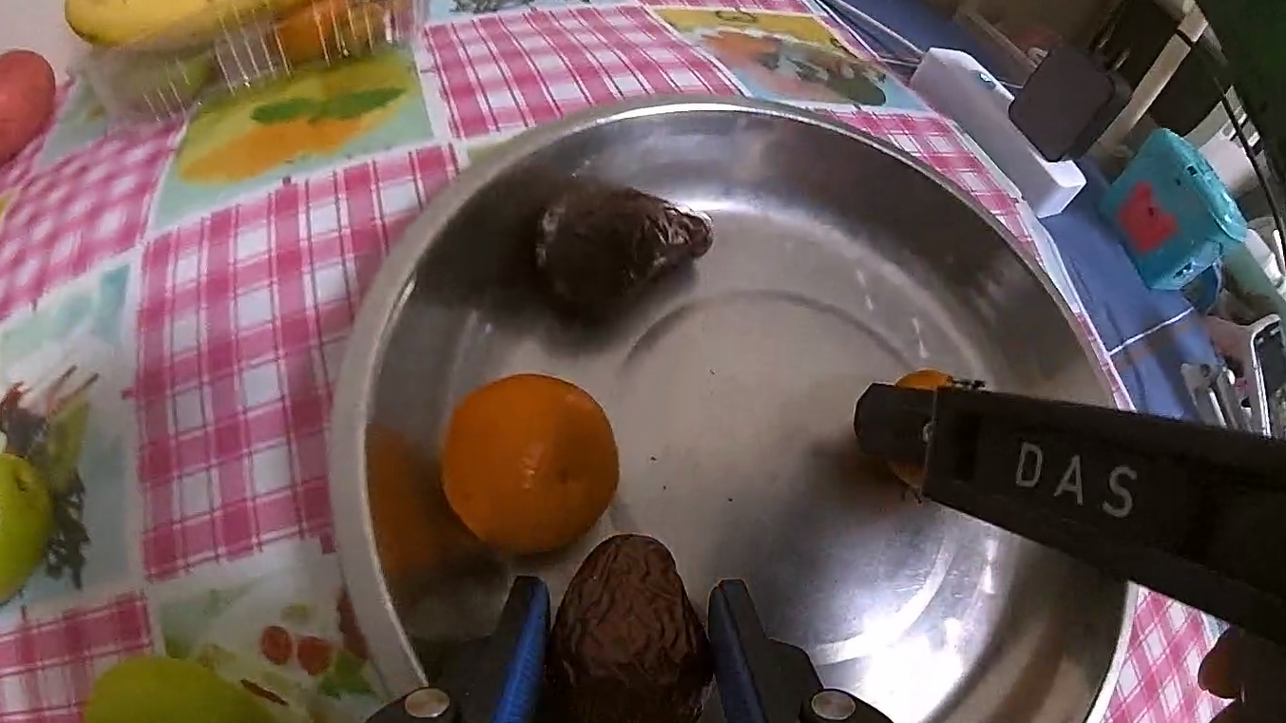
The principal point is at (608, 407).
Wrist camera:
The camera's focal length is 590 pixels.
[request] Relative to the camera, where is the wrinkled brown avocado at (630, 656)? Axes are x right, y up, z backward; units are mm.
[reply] (2, -41, -105)
